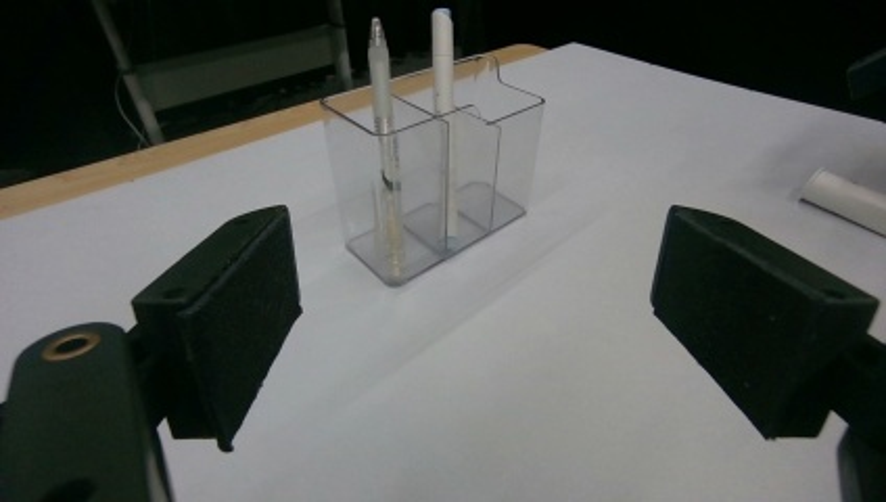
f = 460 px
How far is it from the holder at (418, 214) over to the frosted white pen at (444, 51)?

0.100 m.

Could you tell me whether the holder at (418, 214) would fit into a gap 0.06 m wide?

No.

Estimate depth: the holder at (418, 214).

0.259 m.

